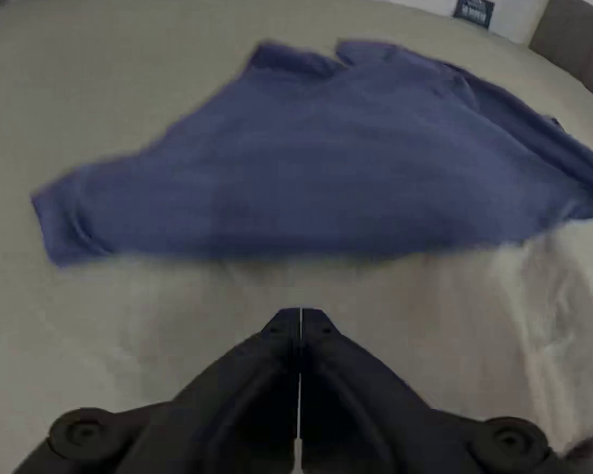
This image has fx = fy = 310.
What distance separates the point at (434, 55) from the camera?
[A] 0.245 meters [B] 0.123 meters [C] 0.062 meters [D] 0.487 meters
[D] 0.487 meters
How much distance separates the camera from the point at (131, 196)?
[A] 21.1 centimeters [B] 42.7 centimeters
[A] 21.1 centimeters
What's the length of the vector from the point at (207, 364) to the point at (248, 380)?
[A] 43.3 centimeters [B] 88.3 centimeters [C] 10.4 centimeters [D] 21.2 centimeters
[C] 10.4 centimeters
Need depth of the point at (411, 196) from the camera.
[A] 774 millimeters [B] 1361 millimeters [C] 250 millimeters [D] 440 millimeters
[C] 250 millimeters
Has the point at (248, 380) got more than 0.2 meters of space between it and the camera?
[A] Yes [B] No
[B] No
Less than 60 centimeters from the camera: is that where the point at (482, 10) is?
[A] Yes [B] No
[B] No
